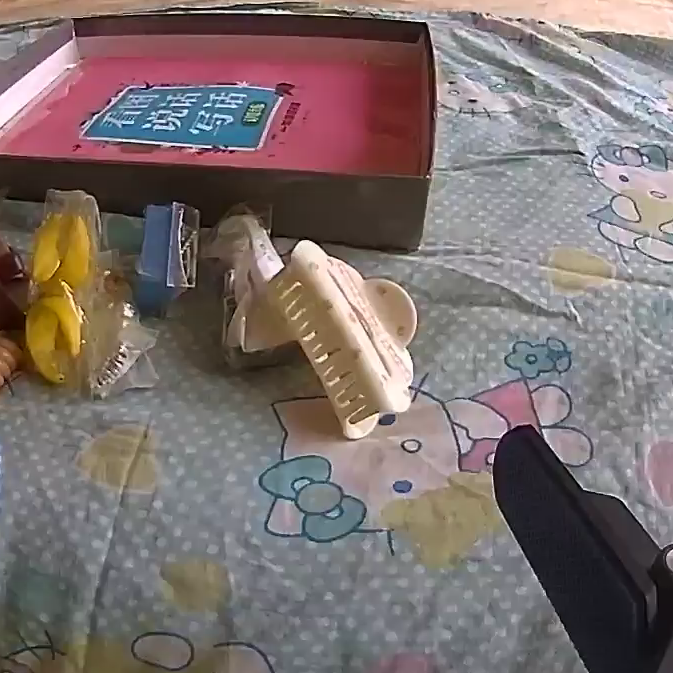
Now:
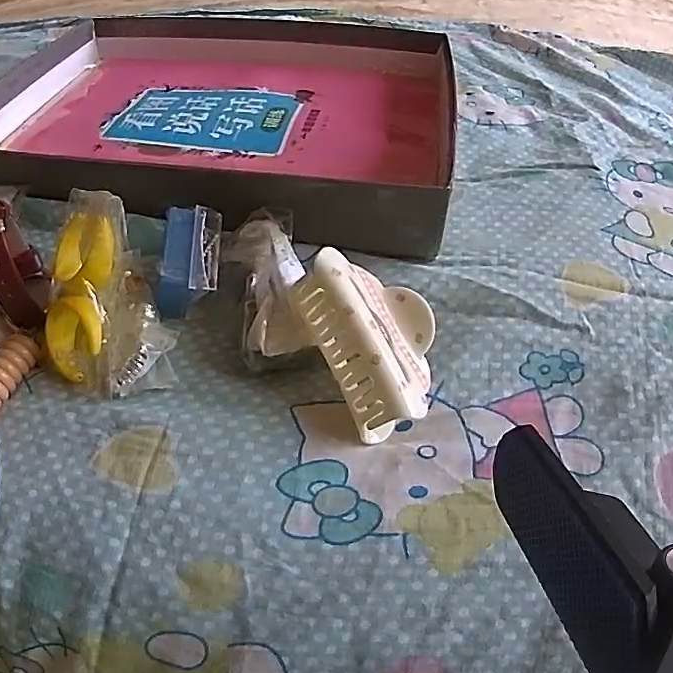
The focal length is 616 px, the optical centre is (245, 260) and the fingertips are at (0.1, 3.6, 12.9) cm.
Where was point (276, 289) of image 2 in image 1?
[255, 284]
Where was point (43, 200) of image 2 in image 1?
[22, 202]
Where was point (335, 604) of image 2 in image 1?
[320, 603]
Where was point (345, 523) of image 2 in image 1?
[329, 520]
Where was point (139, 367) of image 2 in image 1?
[119, 367]
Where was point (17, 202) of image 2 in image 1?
out of view
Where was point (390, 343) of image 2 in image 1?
[370, 336]
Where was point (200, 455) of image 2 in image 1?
[182, 454]
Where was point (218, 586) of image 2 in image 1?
[203, 586]
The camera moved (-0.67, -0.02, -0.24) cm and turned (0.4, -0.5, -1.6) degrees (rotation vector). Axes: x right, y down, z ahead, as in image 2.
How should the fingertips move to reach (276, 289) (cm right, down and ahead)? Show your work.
Match in image 1: (255, 284)
Lens distortion: small
Corrected for the turn = (255, 284) rotated by (-0.4, 0.5, 1.6) degrees = (260, 289)
Shift in x = 260 - 276 = -16 px
Pixels from centre = 260 - 245 = 15 px
Depth = (focal length × move right - pixels from centre × move ahead) / shift = (616 × (-0.67) - 15 × (-0.24)) / (-16) = (-412.72 - (-3.6)) / (-16) = -409.12 / (-16) = 25.6 cm
Right of the camera = (x - centre x) × depth / focal length = (276 - 245) × 25.6 / 616 = 1.3 cm
Down from the camera = (y - centre y) × depth / focal length = (289 - 260) × 25.6 / 616 = 1.2 cm
Offset = (right, down, depth) - fingertips = (1.3, 1.2, 25.6) - (0.1, 3.6, 12.9) = (1.2, -2.4, 12.7) cm
Between the fingers? no
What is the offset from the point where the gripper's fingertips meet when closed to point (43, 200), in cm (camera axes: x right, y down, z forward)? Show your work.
Match in image 1: (22, 202)
Lens distortion: too large to triangulate
Estimated depth ≈ 32.8 cm
Right of the camera ≈ -11.2 cm
Down from the camera ≈ -3.3 cm
Offset = (right, down, depth) - fingertips = (-11.2, -3.3, 32.8) - (0.1, 3.6, 12.9) = (-11.3, -6.9, 19.9) cm
Between the fingers? no
